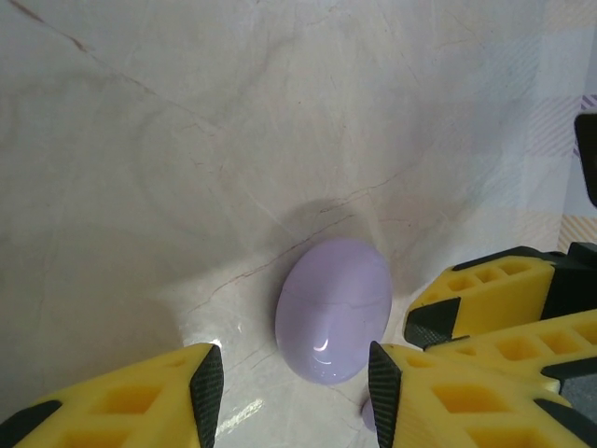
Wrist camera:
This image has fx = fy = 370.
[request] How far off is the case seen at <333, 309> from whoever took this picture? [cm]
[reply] 10.8 centimetres
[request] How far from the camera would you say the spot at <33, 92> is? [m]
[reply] 0.065 metres
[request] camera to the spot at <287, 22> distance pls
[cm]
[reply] 10.3 centimetres
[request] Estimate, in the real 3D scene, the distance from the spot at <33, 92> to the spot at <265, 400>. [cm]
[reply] 10.9 centimetres
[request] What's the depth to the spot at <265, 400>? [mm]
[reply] 124 millimetres
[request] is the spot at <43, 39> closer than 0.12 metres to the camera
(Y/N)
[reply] Y
